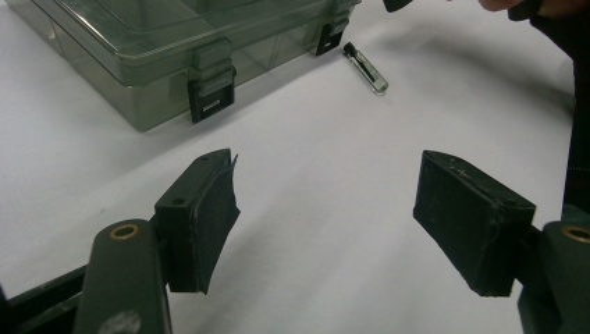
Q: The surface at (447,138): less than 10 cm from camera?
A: no
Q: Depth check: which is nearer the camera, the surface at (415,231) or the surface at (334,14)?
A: the surface at (415,231)
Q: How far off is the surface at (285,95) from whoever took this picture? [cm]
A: ~19.9 cm
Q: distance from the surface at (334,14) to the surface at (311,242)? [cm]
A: ~15.9 cm
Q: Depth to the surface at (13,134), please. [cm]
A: ~13.3 cm
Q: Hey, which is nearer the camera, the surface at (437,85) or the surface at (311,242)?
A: the surface at (311,242)
